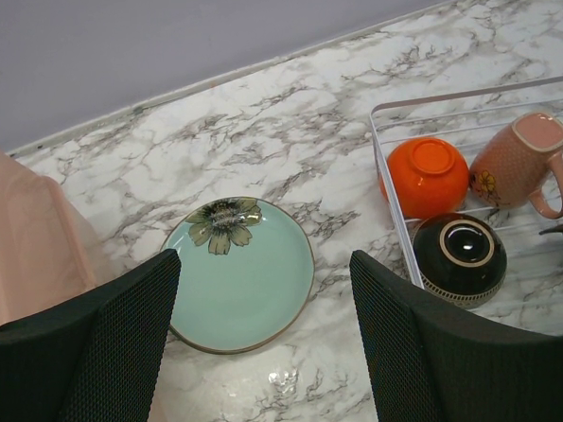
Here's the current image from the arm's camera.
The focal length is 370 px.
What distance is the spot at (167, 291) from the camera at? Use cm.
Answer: Depth: 13.5 cm.
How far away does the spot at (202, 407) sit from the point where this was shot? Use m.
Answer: Depth: 0.414 m.
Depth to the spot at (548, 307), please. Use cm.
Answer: 42.7 cm.
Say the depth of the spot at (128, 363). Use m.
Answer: Close to 0.101 m.
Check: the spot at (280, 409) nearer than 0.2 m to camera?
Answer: no
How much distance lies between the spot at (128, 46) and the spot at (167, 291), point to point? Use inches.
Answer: Best guess: 21.8 in.
